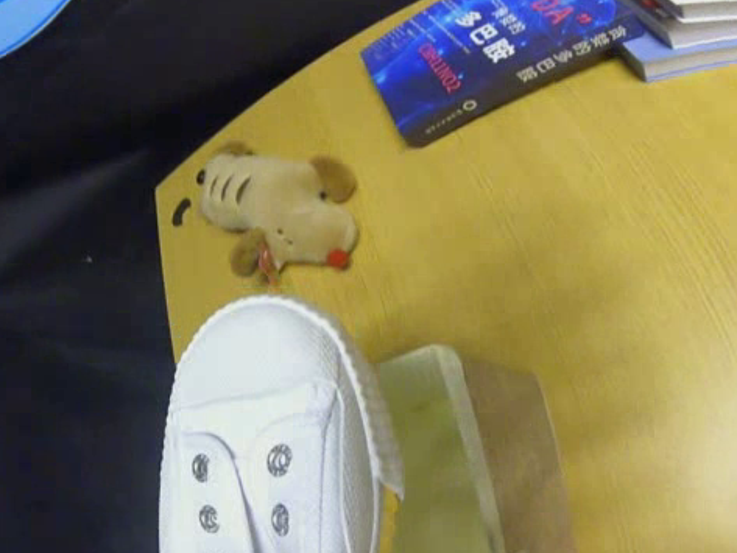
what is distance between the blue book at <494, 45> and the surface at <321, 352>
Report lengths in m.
The direct distance between the blue book at <494, 45> and the surface at <321, 352> works out to 0.416 metres.

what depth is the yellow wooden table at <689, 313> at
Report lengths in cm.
From the viewpoint of this photo, the yellow wooden table at <689, 313> is 32.2 centimetres away.

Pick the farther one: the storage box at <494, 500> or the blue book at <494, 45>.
Between the storage box at <494, 500> and the blue book at <494, 45>, the one lying at greater depth is the blue book.

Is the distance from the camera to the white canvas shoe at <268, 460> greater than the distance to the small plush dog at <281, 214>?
no

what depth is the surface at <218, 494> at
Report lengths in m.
Measured from the camera, the surface at <218, 494> is 0.131 metres away.

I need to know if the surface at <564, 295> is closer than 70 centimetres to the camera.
yes

